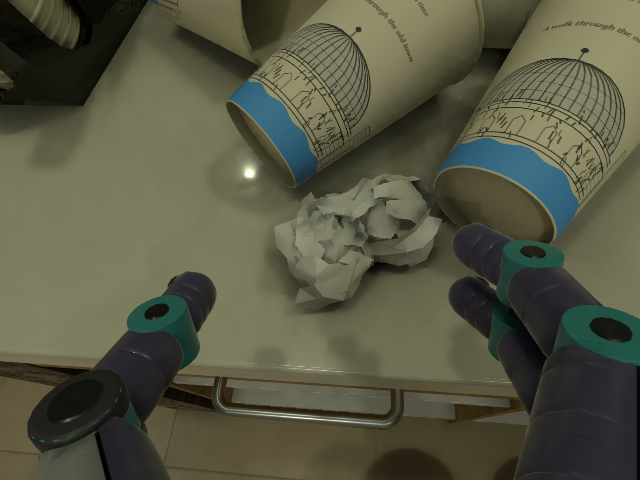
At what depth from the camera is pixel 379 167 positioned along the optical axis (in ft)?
0.748

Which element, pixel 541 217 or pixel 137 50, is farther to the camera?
pixel 137 50

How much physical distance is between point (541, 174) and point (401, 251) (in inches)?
2.58

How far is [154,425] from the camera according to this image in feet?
3.574

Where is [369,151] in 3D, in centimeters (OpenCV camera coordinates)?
(3.2, -5.7, 23.5)

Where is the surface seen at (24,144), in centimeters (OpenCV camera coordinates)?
(-21.5, -6.9, 26.4)

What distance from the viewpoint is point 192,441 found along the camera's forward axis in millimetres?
1060

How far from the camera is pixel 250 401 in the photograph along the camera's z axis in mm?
1008

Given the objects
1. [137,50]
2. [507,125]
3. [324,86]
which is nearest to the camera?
[507,125]

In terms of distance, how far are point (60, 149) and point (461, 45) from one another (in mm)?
271

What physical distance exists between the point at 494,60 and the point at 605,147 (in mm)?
151

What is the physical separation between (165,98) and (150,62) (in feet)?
0.167

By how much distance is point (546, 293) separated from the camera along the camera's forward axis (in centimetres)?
7.7

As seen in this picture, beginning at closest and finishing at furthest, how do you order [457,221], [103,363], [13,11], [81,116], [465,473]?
[103,363], [457,221], [13,11], [81,116], [465,473]

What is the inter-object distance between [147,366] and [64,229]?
186 millimetres

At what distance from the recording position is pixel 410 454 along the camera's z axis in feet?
3.288

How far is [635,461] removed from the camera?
0.046 m

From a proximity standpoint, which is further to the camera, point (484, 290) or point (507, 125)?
point (507, 125)

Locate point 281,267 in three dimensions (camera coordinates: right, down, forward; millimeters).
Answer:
(-21, 15, 199)

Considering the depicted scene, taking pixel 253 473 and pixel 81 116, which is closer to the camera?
pixel 81 116

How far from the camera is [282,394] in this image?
1.010 meters

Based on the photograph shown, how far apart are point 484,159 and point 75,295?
22.0cm

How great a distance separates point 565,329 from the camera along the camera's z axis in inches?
2.60
